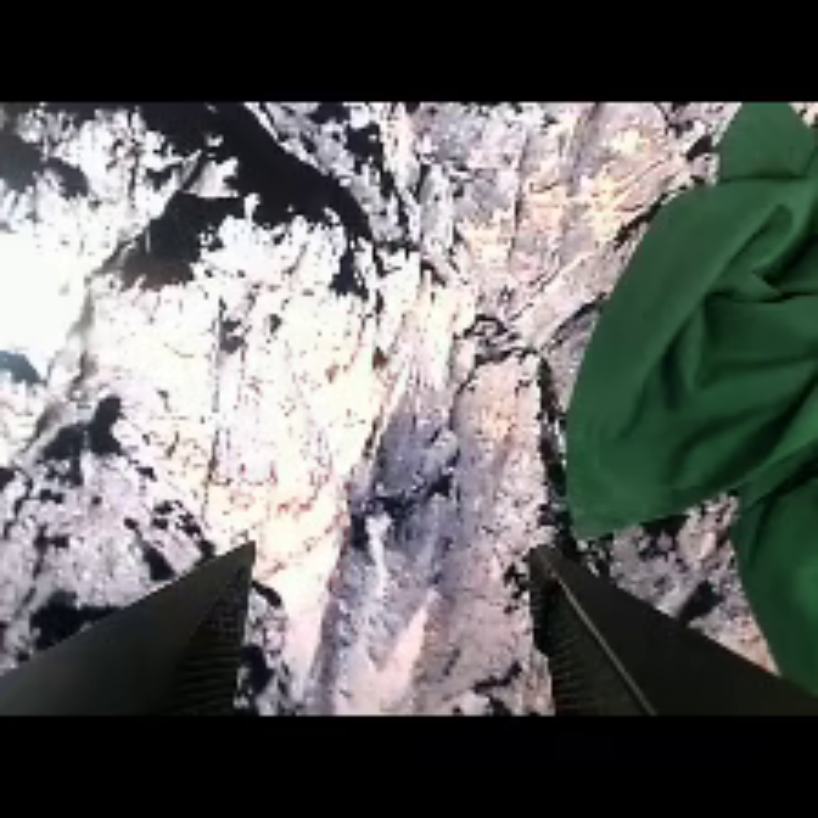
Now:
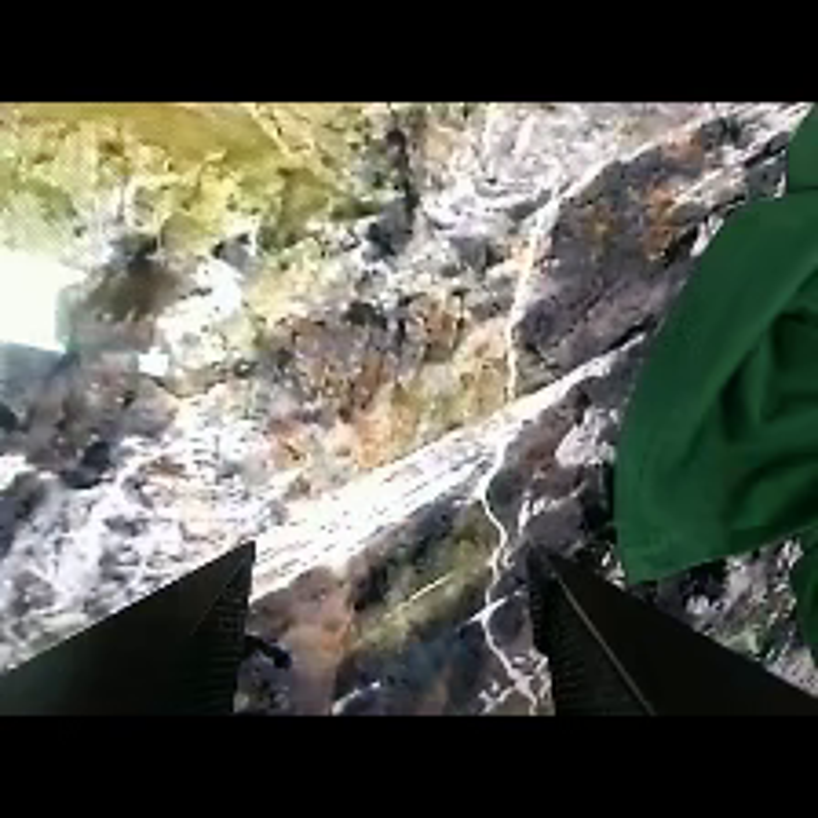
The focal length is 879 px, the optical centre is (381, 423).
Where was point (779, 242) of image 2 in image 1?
[714, 229]
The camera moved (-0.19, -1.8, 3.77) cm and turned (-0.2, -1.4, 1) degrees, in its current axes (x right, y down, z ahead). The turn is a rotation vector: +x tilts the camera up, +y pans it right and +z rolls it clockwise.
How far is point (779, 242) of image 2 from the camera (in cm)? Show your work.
In image 1: (714, 229)
Lens distortion: small
With the camera's turn undone = (714, 229) rotated by (0.2, 1.4, -1) degrees = (736, 218)
Shift in x = 736 - 779 = -43 px
Pixels from centre = 736 - 381 = 355 px
Depth = (focal length * move right - pixels from centre * move ahead) / shift = (879 * (-0.19) - 355 * 3.77) / (-43) = (-167.01 - 1338.35) / (-43) = -1505.36 / (-43) = 35.0 cm
